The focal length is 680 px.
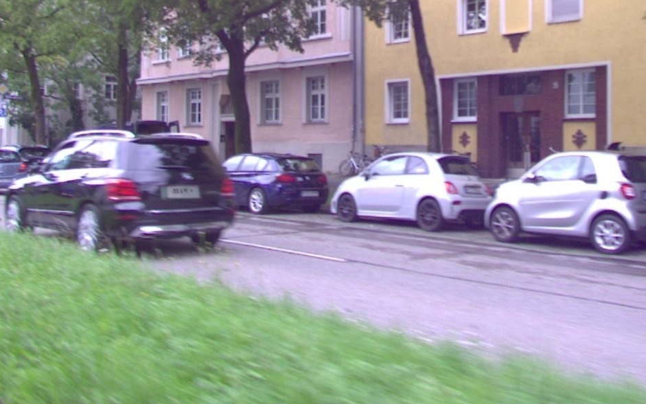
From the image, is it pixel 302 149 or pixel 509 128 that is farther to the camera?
pixel 302 149

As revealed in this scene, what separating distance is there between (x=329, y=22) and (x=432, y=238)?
1900 cm

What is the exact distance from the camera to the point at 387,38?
2654 centimetres

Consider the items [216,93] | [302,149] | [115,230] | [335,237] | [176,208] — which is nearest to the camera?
[176,208]

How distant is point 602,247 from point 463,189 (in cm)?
303

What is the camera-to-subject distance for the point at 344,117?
2859 centimetres

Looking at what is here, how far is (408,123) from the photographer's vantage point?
26.1 metres

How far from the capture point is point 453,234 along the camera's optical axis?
12402 millimetres

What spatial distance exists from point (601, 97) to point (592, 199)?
36.8ft

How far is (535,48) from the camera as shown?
21262mm

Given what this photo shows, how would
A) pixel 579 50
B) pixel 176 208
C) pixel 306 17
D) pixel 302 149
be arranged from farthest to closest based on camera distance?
pixel 302 149 > pixel 306 17 > pixel 579 50 > pixel 176 208

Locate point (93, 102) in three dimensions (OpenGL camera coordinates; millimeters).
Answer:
(-18455, 8039, -59142)

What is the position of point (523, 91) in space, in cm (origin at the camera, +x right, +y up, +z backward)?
(726, 387, -2388)

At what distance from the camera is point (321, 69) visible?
2955cm

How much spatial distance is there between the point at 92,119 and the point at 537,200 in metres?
49.6

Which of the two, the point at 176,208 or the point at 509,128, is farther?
the point at 509,128

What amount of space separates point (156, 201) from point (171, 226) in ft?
1.14

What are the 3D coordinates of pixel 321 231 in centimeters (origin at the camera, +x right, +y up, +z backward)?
(1, -53, -1309)

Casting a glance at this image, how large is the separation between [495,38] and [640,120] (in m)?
5.91

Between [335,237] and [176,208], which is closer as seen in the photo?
[176,208]

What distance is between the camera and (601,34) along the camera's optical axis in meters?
19.4

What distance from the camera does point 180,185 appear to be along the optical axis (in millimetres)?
8285

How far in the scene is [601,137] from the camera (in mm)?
19824
